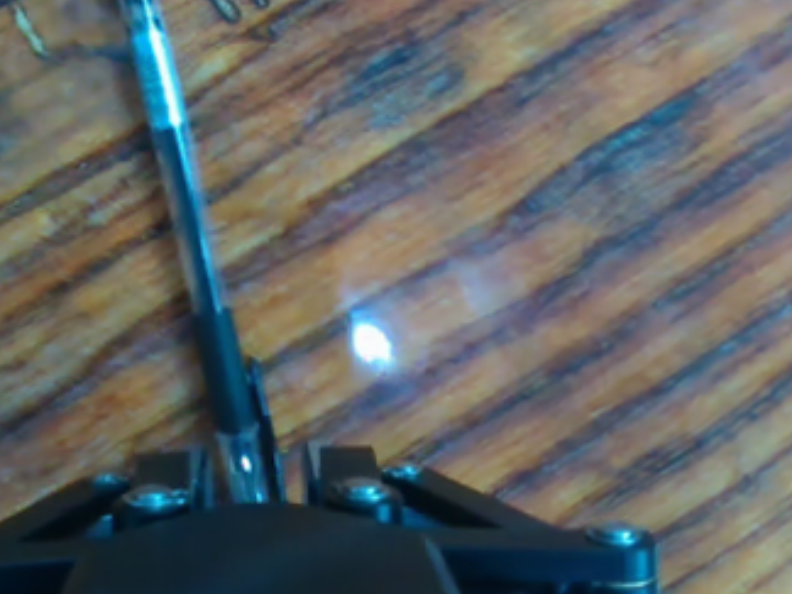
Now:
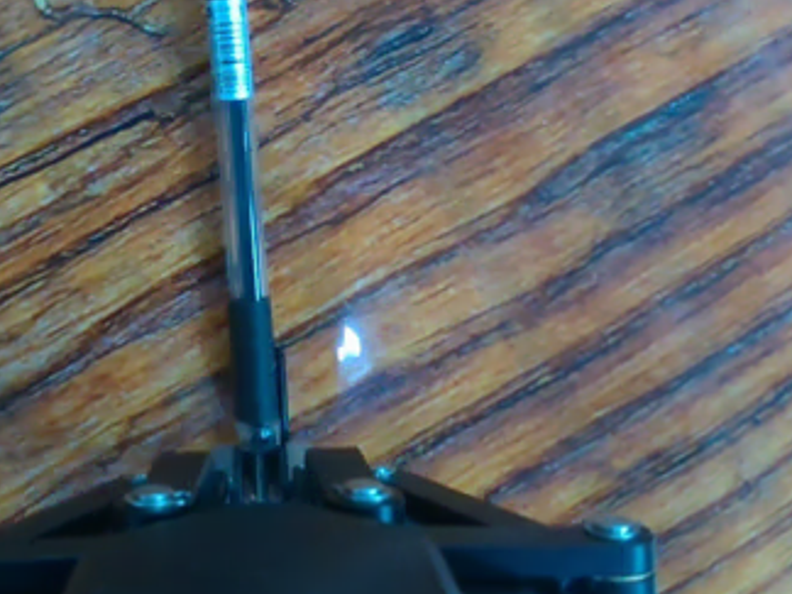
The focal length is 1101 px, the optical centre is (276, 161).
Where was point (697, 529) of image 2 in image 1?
[699, 523]
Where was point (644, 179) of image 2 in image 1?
[631, 186]
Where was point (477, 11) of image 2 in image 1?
[458, 31]
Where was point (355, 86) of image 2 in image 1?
[343, 110]
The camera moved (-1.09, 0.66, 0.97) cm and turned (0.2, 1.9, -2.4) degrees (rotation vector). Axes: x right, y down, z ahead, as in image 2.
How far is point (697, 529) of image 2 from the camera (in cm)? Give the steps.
In image 1: (699, 523)
Lens distortion: small
Corrected for the turn = (699, 523) rotated by (-0.2, -1.9, 2.4) degrees = (643, 539)
Parallax in x = 643 - 697 = -54 px
Pixels from centre = 643 - 276 = 367 px
Depth = (focal length * move right - pixels from centre * move ahead) / parallax = (1101 * (-1.09) - 367 * 0.97) / (-54) = (-1200.09 - 355.99) / (-54) = -1556.08 / (-54) = 28.8 cm
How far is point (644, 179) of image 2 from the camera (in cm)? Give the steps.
In image 1: (631, 186)
Lens distortion: small
Corrected for the turn = (631, 186) rotated by (-0.2, -1.9, 2.4) degrees = (590, 204)
Parallax in x = 590 - 644 = -54 px
Pixels from centre = 590 - 276 = 314 px
Depth = (focal length * move right - pixels from centre * move ahead) / parallax = (1101 * (-1.09) - 314 * 0.97) / (-54) = (-1200.09 - 304.58) / (-54) = -1504.67 / (-54) = 27.9 cm
